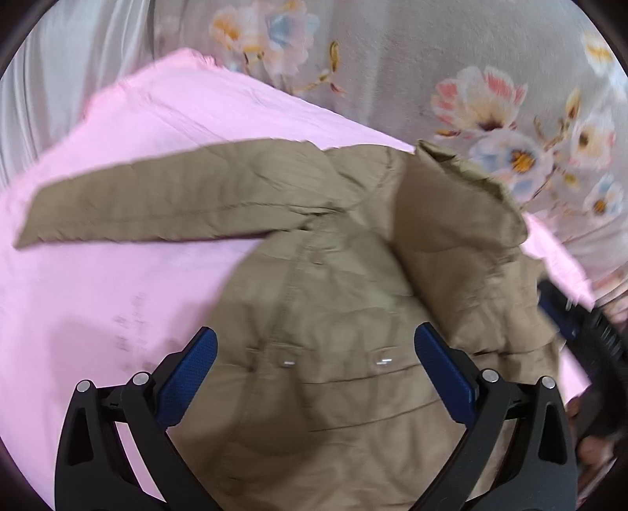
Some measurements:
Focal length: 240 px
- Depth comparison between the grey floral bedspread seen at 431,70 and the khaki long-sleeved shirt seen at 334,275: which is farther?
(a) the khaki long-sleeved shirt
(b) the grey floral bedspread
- b
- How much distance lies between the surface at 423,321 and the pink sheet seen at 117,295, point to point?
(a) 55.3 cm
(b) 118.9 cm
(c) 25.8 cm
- c
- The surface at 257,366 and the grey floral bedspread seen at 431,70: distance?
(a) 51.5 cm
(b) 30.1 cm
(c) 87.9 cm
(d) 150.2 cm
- a
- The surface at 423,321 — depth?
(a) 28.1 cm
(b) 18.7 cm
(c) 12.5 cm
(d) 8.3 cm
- b
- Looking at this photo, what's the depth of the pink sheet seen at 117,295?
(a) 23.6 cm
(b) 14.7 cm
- b
